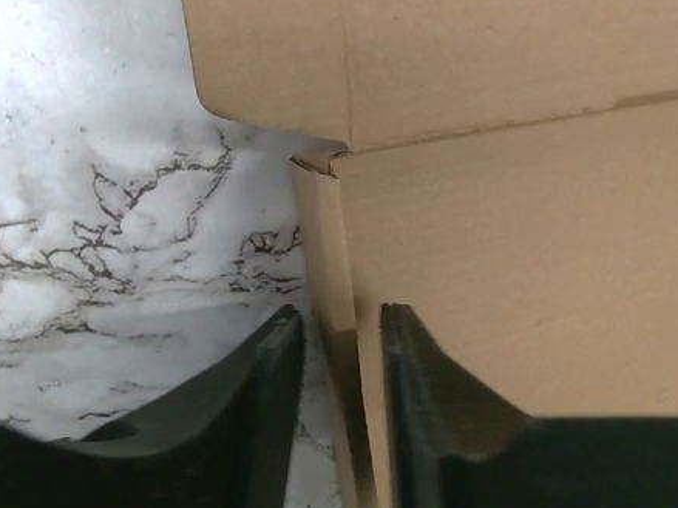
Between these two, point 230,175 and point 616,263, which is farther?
point 616,263

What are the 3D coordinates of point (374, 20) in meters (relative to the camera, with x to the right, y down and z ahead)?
(0.007, -0.045, 0.116)

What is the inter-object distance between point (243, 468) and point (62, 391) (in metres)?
0.081

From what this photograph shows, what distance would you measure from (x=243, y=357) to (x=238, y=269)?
47 mm

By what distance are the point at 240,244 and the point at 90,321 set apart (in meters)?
0.038

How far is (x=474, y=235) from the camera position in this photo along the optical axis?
0.546 ft

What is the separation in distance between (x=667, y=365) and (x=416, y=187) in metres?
0.117

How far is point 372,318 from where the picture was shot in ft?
0.523

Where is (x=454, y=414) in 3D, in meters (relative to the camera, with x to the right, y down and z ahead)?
(0.015, 0.021, 0.079)

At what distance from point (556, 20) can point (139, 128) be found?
0.095 metres

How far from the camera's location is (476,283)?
170 millimetres

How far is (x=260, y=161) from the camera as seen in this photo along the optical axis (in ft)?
0.478

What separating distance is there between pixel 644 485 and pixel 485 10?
0.113 m

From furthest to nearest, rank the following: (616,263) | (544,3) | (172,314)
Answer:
(616,263)
(172,314)
(544,3)

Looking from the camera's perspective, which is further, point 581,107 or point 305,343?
point 305,343

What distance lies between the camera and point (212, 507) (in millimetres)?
67

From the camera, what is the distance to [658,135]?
180 millimetres

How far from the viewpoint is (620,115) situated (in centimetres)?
17.4

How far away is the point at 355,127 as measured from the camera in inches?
4.63

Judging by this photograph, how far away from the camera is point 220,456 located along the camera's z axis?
7.0cm

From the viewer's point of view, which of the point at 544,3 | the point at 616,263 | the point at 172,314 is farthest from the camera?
the point at 616,263

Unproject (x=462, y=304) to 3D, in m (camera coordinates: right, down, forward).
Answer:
(0.035, 0.014, 0.170)

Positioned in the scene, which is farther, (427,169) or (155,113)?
(427,169)
